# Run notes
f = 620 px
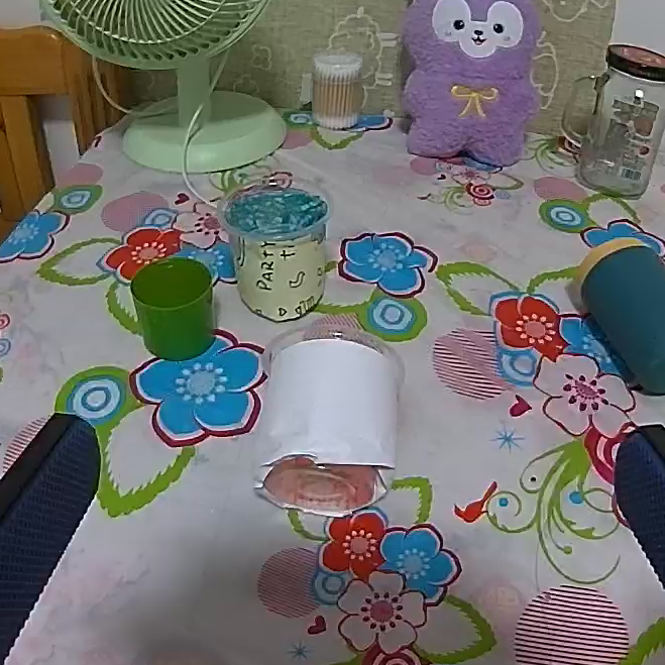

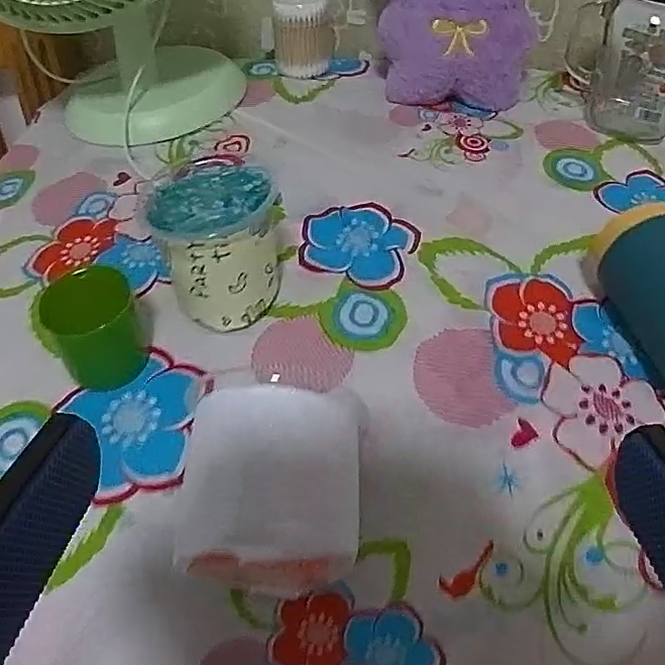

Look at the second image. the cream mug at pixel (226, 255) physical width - 6.3 cm.
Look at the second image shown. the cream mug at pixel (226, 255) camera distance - 30.7 cm.
